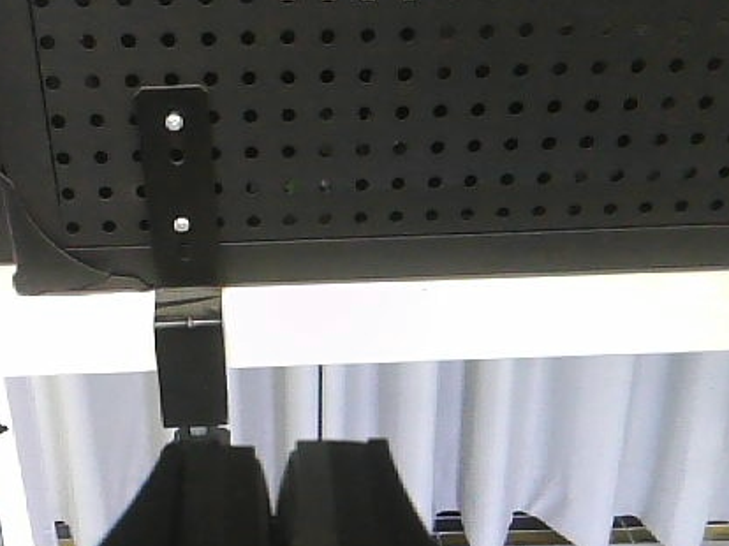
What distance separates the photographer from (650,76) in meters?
0.377

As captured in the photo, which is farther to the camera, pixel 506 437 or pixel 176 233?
pixel 506 437

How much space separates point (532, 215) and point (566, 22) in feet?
0.278

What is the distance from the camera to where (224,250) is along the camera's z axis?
38.8 centimetres

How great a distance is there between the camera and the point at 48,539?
786 mm

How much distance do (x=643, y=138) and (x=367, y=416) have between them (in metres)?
0.957

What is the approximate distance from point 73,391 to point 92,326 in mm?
893

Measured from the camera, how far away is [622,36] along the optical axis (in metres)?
0.367

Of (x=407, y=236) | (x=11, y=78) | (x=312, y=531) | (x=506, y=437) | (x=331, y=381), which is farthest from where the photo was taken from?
(x=506, y=437)

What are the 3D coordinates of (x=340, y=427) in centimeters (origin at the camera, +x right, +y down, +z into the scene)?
(-3.5, 22.3, 125.7)

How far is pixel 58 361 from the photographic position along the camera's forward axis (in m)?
0.373

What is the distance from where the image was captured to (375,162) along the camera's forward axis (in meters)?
0.378

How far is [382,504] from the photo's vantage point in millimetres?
99

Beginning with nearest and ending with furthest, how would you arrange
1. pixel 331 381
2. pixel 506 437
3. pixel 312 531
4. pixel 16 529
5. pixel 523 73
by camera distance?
pixel 312 531 → pixel 523 73 → pixel 16 529 → pixel 331 381 → pixel 506 437

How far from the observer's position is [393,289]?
406mm

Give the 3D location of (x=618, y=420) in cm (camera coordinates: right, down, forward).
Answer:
(36.7, 21.5, 131.6)

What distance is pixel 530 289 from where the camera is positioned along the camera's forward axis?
41.2 centimetres

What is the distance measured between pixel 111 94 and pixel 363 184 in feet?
0.376

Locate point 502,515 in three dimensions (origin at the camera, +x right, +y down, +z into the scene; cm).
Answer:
(21.3, 37.7, 138.4)

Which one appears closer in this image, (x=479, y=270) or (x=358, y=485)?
(x=358, y=485)

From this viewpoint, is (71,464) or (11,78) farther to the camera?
(71,464)

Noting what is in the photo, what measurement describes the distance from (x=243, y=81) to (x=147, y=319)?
0.373 ft

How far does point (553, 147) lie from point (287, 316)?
137mm
